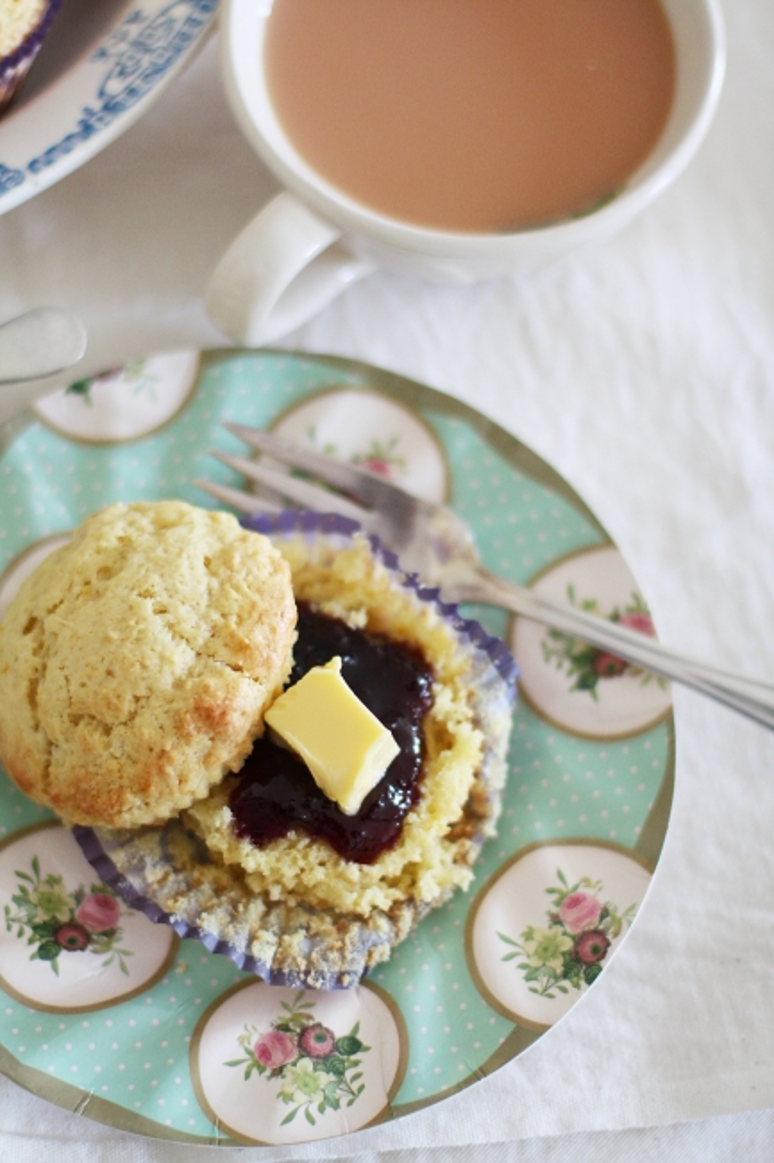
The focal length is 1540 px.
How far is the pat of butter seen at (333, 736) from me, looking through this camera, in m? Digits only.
0.303
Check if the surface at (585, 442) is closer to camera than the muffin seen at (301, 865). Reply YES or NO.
NO
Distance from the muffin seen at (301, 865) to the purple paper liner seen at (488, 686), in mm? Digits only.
58
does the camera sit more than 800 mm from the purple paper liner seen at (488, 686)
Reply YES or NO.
NO
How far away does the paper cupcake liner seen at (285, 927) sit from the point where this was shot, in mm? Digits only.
316
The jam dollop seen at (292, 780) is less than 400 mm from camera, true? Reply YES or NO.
YES
